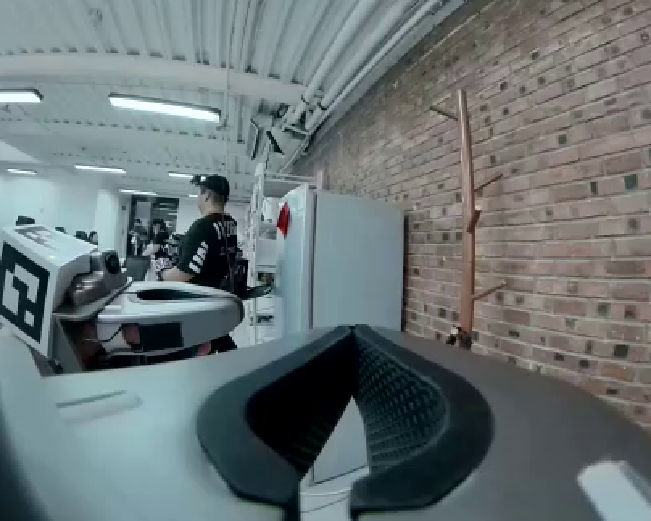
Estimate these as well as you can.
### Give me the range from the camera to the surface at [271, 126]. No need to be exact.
~267 cm

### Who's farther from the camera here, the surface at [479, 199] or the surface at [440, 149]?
the surface at [440, 149]

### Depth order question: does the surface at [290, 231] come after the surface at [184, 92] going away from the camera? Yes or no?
no

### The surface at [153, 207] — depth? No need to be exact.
~434 cm

